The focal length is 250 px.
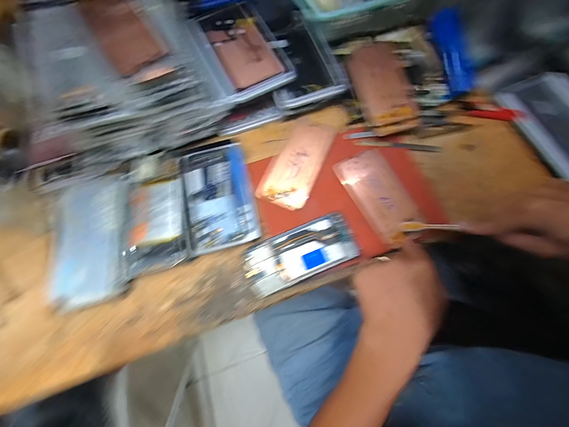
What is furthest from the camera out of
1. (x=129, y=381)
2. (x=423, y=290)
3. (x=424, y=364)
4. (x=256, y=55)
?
(x=129, y=381)

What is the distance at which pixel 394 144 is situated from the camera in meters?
0.386

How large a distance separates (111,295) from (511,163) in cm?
59.7

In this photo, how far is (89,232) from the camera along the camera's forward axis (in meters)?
0.351

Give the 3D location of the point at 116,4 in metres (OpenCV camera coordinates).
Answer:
(-0.207, -0.257, 0.305)

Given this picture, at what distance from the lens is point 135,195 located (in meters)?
0.371

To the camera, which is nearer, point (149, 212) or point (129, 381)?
point (149, 212)

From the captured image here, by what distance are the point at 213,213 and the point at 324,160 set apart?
191 mm

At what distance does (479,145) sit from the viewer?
37.5 centimetres

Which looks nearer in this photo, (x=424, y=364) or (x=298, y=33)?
(x=424, y=364)

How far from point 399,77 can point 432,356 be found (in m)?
0.412

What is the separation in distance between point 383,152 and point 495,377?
31.0 cm

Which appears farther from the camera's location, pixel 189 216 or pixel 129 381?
pixel 129 381

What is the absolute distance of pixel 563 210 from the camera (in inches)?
9.62

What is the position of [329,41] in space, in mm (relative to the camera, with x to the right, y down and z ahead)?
(78, -299, 431)

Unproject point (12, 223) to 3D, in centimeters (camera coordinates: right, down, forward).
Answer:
(-40.1, 1.4, 36.5)

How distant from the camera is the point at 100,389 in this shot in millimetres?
547

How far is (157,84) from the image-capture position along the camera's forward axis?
29.8 cm

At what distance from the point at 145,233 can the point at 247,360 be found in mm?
839

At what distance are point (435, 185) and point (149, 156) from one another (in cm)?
44.2

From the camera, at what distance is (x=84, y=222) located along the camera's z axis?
35.8 cm

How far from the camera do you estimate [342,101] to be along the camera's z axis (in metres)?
0.406

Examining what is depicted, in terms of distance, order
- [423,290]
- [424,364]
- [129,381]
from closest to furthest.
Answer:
1. [423,290]
2. [424,364]
3. [129,381]
